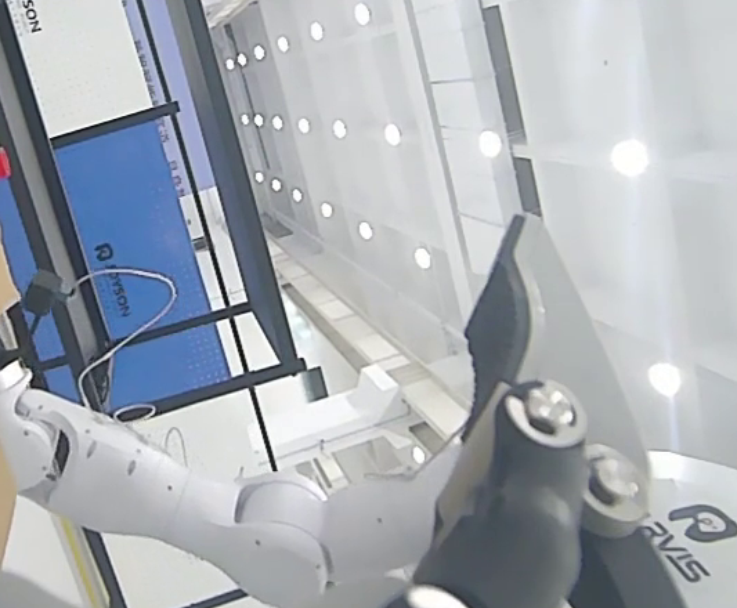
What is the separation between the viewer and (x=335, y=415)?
6509 mm

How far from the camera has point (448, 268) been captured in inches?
257.12

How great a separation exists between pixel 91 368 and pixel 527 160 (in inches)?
187.35

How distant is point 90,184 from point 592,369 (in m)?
3.134

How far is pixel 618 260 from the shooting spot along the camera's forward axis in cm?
510.7

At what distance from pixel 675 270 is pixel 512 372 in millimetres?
5093

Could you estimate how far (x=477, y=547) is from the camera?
80 mm

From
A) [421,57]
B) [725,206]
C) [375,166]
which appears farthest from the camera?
[375,166]

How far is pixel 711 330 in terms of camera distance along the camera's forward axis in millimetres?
4801

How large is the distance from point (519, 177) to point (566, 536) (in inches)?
223.04

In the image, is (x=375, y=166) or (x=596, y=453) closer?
(x=596, y=453)

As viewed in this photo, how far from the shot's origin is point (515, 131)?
5.367 metres

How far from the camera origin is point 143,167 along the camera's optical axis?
2960 millimetres

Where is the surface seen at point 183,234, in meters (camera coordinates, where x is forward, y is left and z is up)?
(3.140, 0.881, 0.324)

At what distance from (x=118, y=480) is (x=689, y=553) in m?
0.541

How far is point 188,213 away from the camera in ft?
10.337

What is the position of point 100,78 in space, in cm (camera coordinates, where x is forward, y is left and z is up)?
(277.2, 119.9, 102.4)

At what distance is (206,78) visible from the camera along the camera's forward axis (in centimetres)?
101.3

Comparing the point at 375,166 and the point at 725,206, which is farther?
the point at 375,166

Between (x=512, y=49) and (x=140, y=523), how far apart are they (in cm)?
499.4

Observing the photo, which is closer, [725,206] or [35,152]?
[35,152]

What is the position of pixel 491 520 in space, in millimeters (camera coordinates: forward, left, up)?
(82, -13, -23)

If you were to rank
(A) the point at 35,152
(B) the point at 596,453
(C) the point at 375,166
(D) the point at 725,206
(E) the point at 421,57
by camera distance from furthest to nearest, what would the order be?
(C) the point at 375,166
(E) the point at 421,57
(D) the point at 725,206
(A) the point at 35,152
(B) the point at 596,453
